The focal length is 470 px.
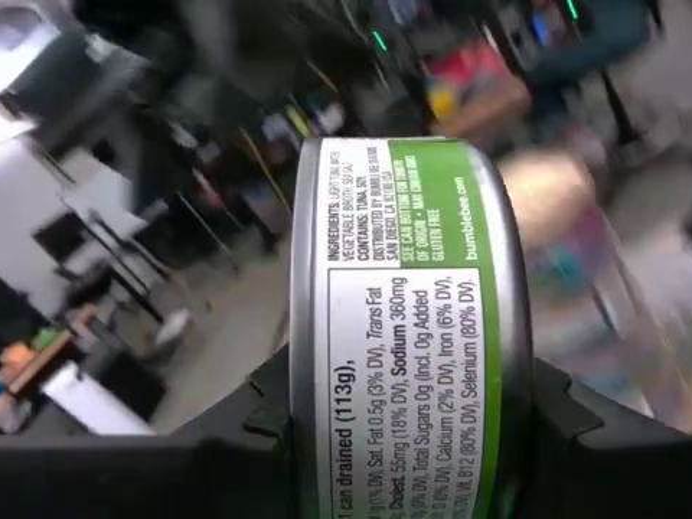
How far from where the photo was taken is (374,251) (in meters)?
0.071

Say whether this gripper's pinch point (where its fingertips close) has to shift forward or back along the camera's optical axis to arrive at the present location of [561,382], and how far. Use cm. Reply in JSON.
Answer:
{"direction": "back", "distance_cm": 3.8}

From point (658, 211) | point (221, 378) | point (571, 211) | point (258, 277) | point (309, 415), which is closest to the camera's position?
point (309, 415)

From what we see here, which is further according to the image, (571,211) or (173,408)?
(173,408)

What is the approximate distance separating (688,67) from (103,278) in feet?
15.201

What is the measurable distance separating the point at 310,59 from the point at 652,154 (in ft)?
8.416

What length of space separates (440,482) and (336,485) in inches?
0.60

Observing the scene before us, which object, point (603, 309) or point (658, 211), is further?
point (658, 211)

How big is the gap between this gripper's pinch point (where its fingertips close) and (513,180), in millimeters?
190

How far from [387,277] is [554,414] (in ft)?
0.097

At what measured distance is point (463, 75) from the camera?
193.8 centimetres

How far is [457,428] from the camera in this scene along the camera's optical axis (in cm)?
6.5

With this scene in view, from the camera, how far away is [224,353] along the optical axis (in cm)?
353.6

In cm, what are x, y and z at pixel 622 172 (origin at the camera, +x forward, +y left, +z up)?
(227.0, -135.0, 42.7)

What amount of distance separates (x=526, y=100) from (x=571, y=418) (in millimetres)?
1768

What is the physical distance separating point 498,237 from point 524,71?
196.2 centimetres

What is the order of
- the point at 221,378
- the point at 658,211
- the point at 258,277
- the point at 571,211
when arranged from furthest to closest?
the point at 258,277 > the point at 221,378 > the point at 658,211 > the point at 571,211

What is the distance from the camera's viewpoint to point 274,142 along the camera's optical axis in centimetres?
438.4

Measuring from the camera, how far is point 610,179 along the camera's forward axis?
7.244 ft

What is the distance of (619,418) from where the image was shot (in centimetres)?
6.0

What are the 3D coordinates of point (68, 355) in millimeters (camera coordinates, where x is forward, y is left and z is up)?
(3352, 2016, -696)

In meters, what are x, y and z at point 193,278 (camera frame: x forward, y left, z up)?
(5.596, 1.830, -0.234)

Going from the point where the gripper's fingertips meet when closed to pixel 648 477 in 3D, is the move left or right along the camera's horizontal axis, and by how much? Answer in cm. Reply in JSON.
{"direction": "right", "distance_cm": 1.9}

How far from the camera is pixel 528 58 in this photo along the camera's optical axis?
6.002 feet

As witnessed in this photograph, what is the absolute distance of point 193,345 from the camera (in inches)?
159.10

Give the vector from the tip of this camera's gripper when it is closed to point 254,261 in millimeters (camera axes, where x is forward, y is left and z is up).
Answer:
(4812, 977, -3)

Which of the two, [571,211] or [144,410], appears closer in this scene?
[571,211]
